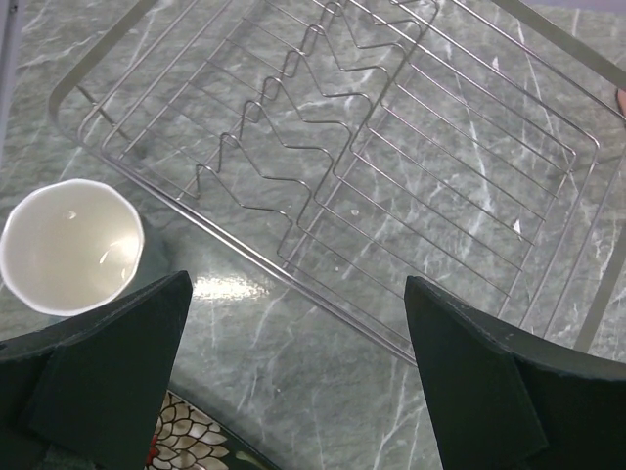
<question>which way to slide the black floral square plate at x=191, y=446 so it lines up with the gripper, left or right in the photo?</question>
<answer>Right.</answer>
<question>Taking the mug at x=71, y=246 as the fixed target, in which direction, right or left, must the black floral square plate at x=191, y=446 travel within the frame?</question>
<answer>Left.</answer>
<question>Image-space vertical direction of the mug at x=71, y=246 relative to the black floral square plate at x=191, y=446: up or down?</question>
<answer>Up.</answer>
